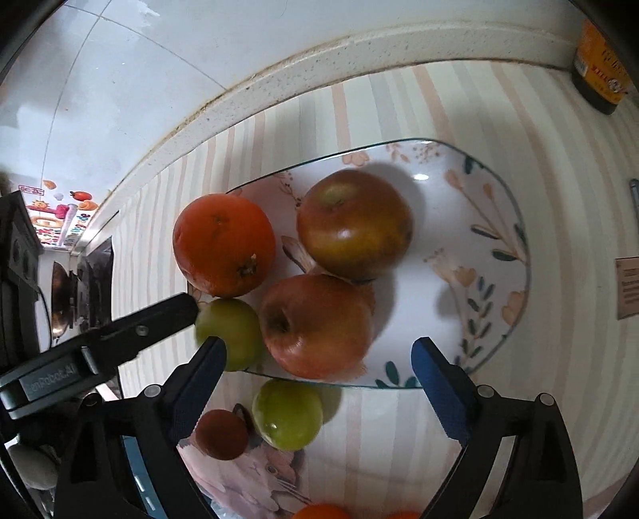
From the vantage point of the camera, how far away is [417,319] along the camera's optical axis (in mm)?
150

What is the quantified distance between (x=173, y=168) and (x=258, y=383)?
333mm

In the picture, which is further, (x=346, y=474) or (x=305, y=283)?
(x=346, y=474)

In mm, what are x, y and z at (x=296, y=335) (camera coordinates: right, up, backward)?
(-10, -31, -118)

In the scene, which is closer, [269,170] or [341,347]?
[341,347]

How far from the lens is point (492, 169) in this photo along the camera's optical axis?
0.14 meters

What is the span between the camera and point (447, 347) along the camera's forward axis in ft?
0.44

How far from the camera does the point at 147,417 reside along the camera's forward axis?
0.172ft

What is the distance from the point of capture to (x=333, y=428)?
176mm

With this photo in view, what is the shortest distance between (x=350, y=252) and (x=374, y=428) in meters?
0.14

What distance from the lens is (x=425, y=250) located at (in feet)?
0.50

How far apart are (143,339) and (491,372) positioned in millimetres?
207

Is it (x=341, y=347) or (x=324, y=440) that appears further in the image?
(x=324, y=440)

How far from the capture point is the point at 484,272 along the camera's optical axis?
0.13 meters

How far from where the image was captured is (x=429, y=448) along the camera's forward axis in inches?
5.50

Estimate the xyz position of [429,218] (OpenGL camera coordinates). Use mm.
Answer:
(74, 35, -150)

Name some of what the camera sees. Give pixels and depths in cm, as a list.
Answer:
- dark red-green apple (354, 223): 11.7 cm
- floral plate (483, 255): 12.9 cm
- red apple (315, 325): 11.7 cm
- green apple (229, 333): 15.1 cm
- brown fruit (222, 432): 18.0 cm

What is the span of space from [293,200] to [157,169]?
11.87 inches
